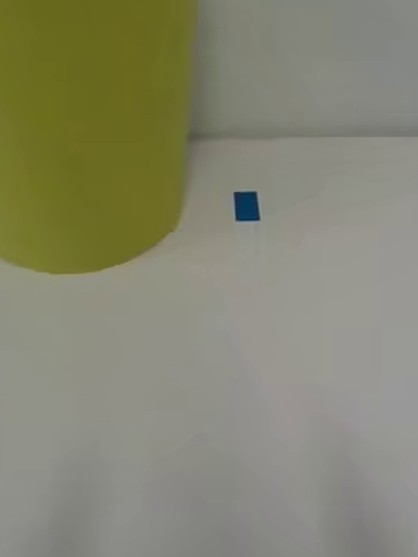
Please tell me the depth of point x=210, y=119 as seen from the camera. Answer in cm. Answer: Close to 52.8 centimeters.
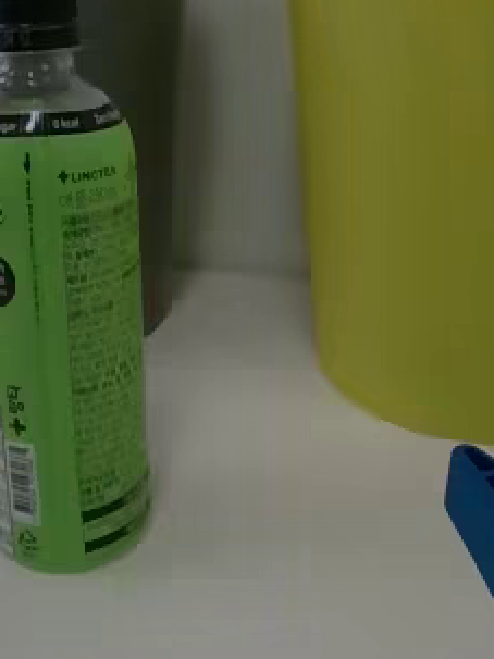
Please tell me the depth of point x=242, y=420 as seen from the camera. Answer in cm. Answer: Close to 42.2 centimeters.
